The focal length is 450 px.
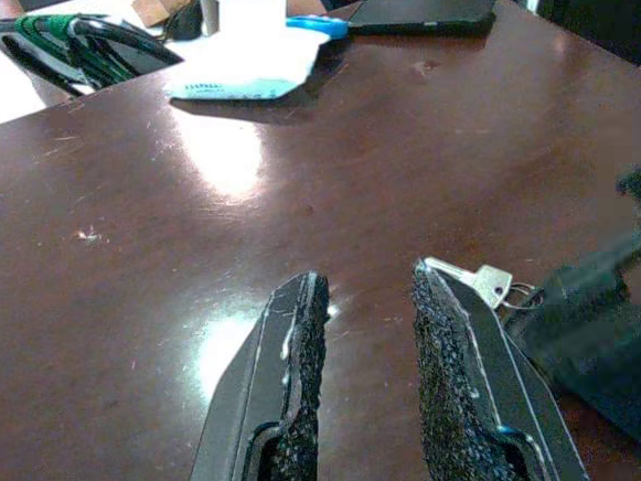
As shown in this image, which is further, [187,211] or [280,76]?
[280,76]

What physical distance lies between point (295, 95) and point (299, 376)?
1.330 feet

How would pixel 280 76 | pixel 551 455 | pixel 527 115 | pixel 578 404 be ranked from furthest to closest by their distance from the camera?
pixel 280 76 > pixel 527 115 > pixel 578 404 > pixel 551 455

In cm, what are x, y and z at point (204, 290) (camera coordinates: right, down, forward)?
(-7.9, 3.4, 30.3)

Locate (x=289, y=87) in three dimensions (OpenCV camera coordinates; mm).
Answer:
(-30, -146, 422)

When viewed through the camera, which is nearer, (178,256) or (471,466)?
(471,466)

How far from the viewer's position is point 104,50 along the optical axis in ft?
2.185

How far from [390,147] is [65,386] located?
0.284 m

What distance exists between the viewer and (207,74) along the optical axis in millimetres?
457

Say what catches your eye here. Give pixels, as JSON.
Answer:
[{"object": "silver key", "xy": [480, 284]}, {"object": "flat black fob", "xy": [607, 350]}]

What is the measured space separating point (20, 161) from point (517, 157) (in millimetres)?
484

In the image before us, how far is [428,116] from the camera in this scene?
38.1 centimetres

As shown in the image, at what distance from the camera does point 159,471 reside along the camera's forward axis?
227mm

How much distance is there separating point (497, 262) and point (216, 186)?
0.747ft

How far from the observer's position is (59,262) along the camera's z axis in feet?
1.143

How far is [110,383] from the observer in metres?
0.265

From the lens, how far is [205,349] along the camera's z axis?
273 millimetres

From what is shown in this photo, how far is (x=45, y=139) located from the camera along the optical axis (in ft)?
1.596
